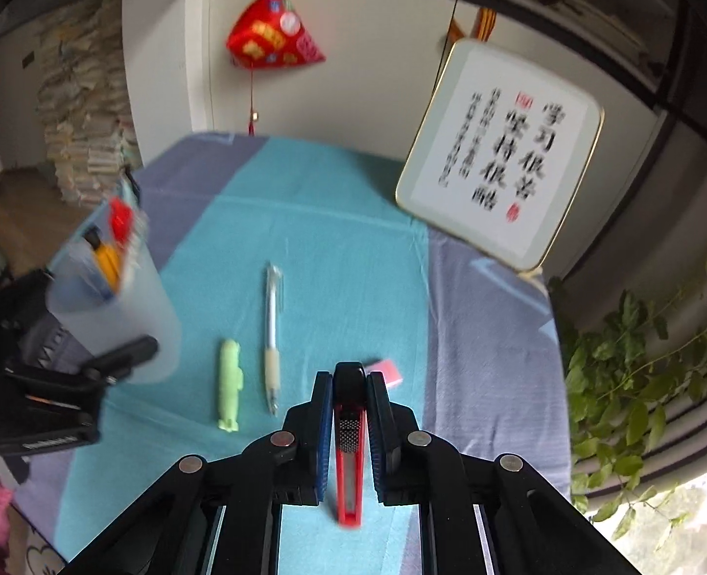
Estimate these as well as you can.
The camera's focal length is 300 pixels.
How far is pixel (290, 539) from where the picture was taken (centimetres)? A rough figure will do. Don't use digits. thirteen centimetres
Is pixel (357, 147) or pixel (347, 443) the nearer one? pixel (347, 443)
What's the as-the-crow-flies distance from pixel (508, 313) to the red utility knife at (350, 438) (centimetres)? A rough figure will do. Don't use digits. twenty-three centimetres
Does the camera see the red utility knife at (350, 438) from a shorter distance than pixel (599, 393)? yes
Please tell me the depth of pixel (508, 313) as seen from the camera. (in centimetres) A rough figure will do. Don't use digits. twenty-eight centimetres
Who's closer to the camera, pixel (119, 350) or pixel (176, 358)? pixel (119, 350)
Pixel (599, 393) is how far from pixel (290, 539) (centimetres)? A rough figure will do. Don't use digits. fifty-two centimetres
